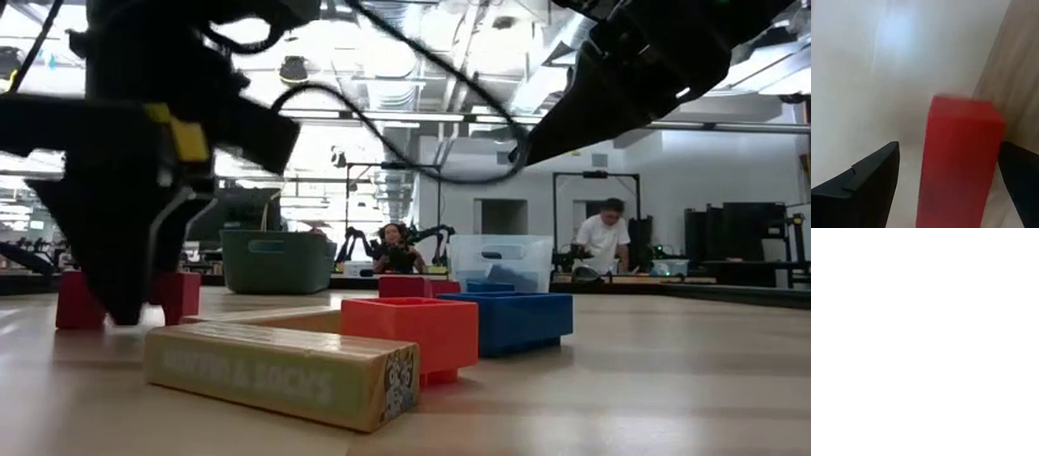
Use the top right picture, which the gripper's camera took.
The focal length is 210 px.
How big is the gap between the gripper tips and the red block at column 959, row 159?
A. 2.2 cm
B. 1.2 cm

A. 2.2 cm

